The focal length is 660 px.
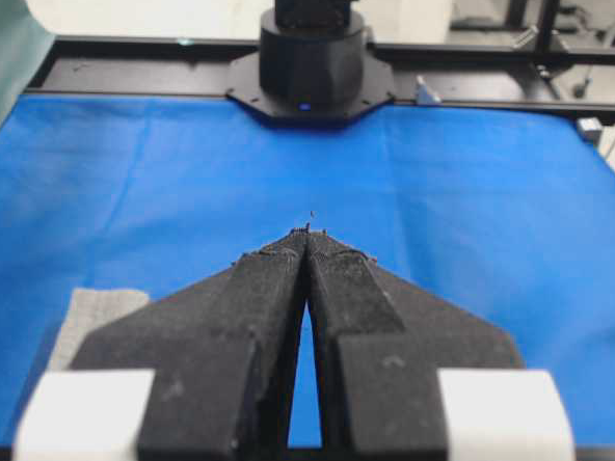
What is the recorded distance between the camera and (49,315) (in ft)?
0.34

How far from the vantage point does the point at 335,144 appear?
2.317 ft

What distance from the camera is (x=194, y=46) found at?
35.08 inches

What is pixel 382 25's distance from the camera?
147.0cm

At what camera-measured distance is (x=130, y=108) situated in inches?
29.67

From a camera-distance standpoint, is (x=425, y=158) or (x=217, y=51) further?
(x=217, y=51)

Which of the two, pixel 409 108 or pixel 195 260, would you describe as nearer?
pixel 195 260

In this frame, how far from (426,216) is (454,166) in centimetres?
9.1

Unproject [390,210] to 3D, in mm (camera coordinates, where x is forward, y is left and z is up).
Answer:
(620, -77, 19)

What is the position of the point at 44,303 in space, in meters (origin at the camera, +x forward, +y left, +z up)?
(0.108, 0.043, -0.012)

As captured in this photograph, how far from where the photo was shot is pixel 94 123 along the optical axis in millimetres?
731

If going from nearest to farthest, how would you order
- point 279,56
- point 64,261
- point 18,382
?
point 18,382 → point 64,261 → point 279,56

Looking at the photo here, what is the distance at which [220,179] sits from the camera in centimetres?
64.8

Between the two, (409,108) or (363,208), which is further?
(409,108)

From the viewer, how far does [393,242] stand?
58.4cm

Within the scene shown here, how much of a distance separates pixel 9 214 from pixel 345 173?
31.8cm

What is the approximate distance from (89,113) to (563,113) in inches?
21.56

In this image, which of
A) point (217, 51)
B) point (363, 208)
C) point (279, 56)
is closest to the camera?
point (363, 208)

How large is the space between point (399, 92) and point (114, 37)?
39.5cm

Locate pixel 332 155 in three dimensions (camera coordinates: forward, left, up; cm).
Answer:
(69.0, -2.7, 7.9)

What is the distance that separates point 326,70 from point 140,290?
2.069ft

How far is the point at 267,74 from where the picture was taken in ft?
2.52

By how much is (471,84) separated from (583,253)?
34.2 cm
